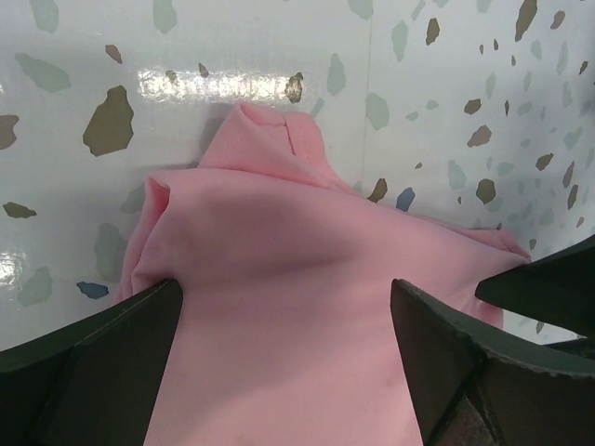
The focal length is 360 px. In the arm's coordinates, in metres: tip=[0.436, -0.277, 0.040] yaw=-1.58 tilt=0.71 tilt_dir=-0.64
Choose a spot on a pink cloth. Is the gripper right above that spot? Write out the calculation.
Pink cloth: pixel (285, 262)
Spot straight below the gripper: (274, 277)
Offset right in the image ~ 0.004 m
Offset up in the image ~ 0.007 m
Image right, in the arm's axes = (cos(yaw), sin(yaw)) = (cos(-1.58), sin(-1.58)) = (-0.009, -1.000)
Image up, in the arm's axes = (-sin(yaw), cos(yaw)) = (1.000, -0.009)
Move = offset right * image right + offset up * image up = 0.004 * (-0.009, -1.000) + 0.007 * (1.000, -0.009) = (0.007, -0.004) m
Goal = tip + move = (0.436, -0.277) + (0.007, -0.004) = (0.443, -0.281) m
Length of the move = sqrt(0.007**2 + (-0.004)**2) = 0.008 m
Lined up (within 0.02 m)? 0.008 < 0.02, so yes
